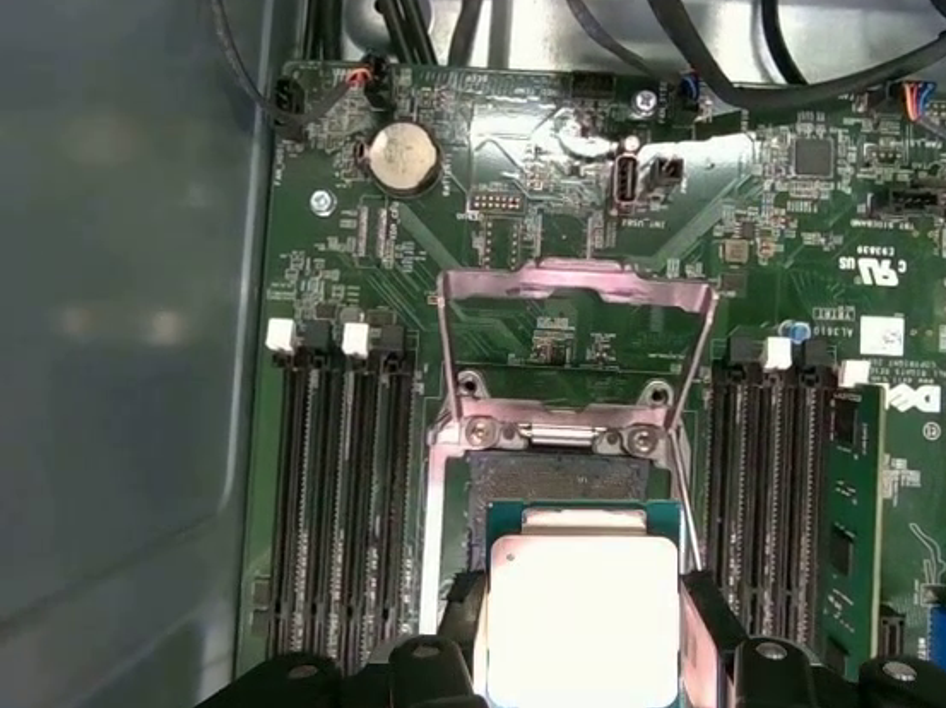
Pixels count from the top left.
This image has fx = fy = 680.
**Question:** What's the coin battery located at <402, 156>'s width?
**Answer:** 1.9 centimetres

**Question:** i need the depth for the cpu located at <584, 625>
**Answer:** 15.0 centimetres

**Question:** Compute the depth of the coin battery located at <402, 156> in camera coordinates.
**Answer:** 19.7 centimetres

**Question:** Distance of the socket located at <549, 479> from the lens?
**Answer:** 19.5 centimetres

